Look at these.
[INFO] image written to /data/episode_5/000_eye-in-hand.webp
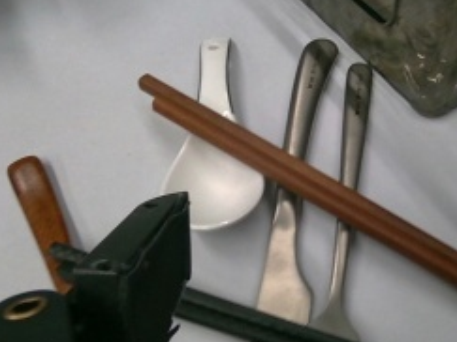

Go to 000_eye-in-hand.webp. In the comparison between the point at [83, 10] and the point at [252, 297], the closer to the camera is the point at [252, 297].
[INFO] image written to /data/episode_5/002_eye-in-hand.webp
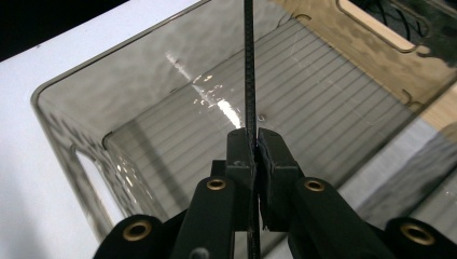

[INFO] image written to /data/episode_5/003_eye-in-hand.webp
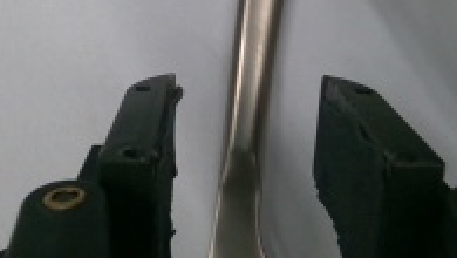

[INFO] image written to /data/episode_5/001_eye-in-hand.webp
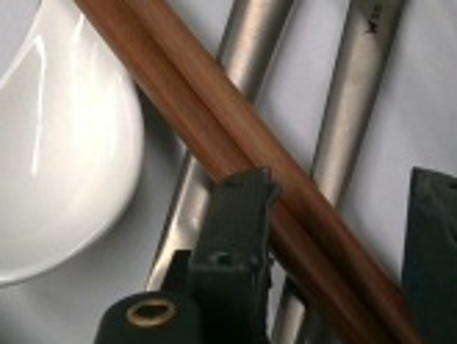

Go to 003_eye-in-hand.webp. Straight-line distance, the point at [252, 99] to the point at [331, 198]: 47mm.
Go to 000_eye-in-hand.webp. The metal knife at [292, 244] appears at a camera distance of 161mm.
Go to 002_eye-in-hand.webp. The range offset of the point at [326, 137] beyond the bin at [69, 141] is 59mm.
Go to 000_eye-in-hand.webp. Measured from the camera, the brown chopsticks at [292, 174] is 165mm away.
